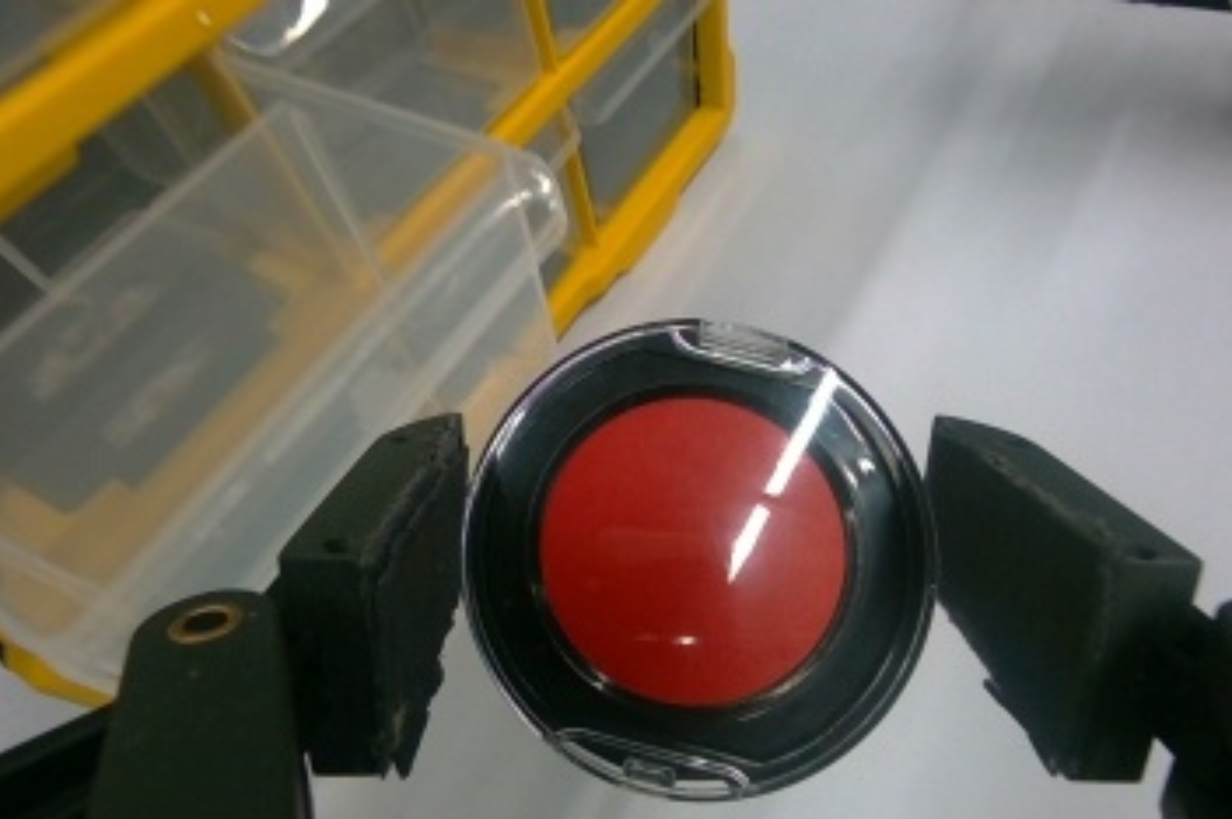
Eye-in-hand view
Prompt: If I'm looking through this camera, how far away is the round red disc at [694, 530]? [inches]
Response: 3.3 inches

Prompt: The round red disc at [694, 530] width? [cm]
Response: 3.3 centimeters

